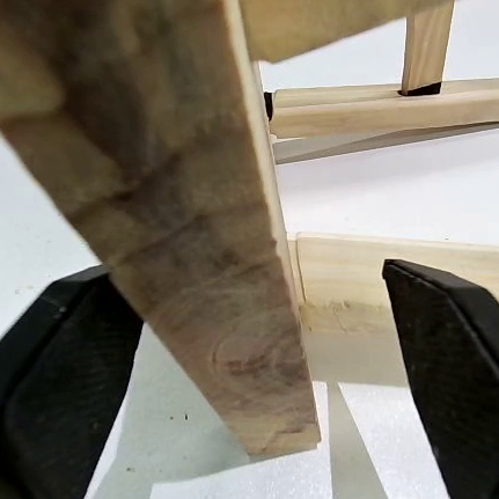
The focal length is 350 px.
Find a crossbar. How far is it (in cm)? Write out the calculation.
Position in the image: (431, 43)
Edge pixels: (405, 46), (445, 50)
Apparent span = √((445 − 405)² + (50 − 46)²) = 40 px
Physical span ≈ 2.6 cm
Distance = focal length × physical span ÷ apparent span = 350 × 2.6 ÷ 40 = 22.8 cm
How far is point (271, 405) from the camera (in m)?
0.09
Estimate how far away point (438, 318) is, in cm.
7.0
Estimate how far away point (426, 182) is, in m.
0.21
